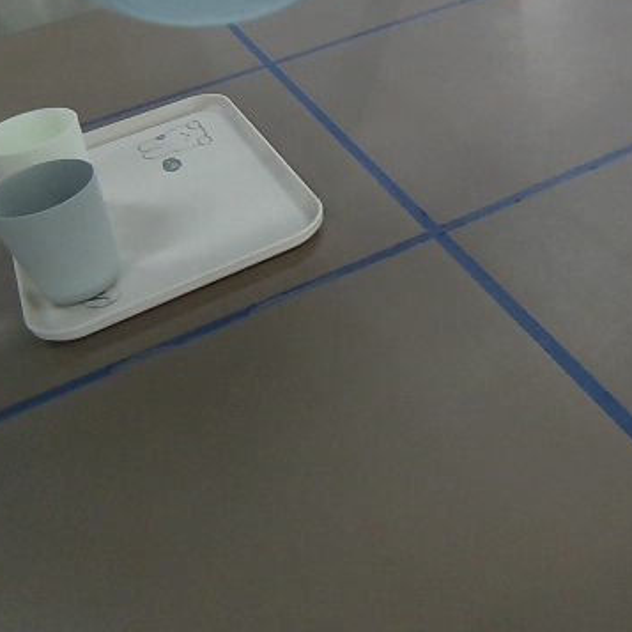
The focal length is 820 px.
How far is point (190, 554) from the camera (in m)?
0.40
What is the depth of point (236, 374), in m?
0.50
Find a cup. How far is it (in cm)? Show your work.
Location: (48, 215)
Opposite edges: (28, 169), (87, 298)
Apparent size = sqrt((87 - 28)^2 + (298 - 169)^2) = 142 px
Real size: about 10.0 cm
Depth = focal length * real size / apparent size = 820 * 10.0 / 142 = 57.7 cm
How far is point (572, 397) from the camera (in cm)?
44.9
